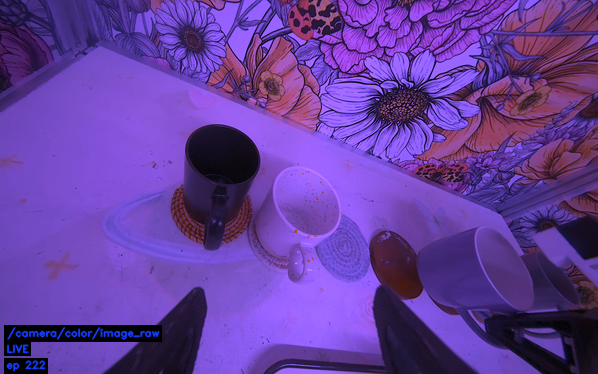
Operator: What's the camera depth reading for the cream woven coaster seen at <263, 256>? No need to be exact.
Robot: The distance between the lens and the cream woven coaster seen at <263, 256> is 0.29 meters.
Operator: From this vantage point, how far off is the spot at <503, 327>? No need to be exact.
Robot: From where the picture was taken, the spot at <503, 327> is about 0.23 meters away.
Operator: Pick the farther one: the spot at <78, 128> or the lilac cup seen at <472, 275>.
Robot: Of the spot at <78, 128> and the lilac cup seen at <472, 275>, the one farther from the camera is the spot at <78, 128>.
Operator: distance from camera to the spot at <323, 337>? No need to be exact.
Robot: In camera coordinates, the spot at <323, 337> has a depth of 0.27 meters.
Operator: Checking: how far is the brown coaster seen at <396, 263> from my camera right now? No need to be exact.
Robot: Seen from the camera, the brown coaster seen at <396, 263> lies at a depth of 0.37 meters.
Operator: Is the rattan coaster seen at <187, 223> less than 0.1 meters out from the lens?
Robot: no
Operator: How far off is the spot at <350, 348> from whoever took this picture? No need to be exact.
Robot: The spot at <350, 348> is at a depth of 0.27 meters.
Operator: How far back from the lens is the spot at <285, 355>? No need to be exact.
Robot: Looking through the camera, the spot at <285, 355> is about 0.24 meters away.
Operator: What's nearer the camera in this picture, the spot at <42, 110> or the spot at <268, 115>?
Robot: In the depth comparison of the spot at <42, 110> and the spot at <268, 115>, the closer one is the spot at <42, 110>.
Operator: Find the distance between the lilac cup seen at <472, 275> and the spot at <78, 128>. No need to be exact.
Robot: The direct distance between the lilac cup seen at <472, 275> and the spot at <78, 128> works out to 0.54 meters.
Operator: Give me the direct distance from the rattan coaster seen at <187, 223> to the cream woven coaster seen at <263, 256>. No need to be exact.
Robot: The direct distance between the rattan coaster seen at <187, 223> and the cream woven coaster seen at <263, 256> works out to 0.11 meters.
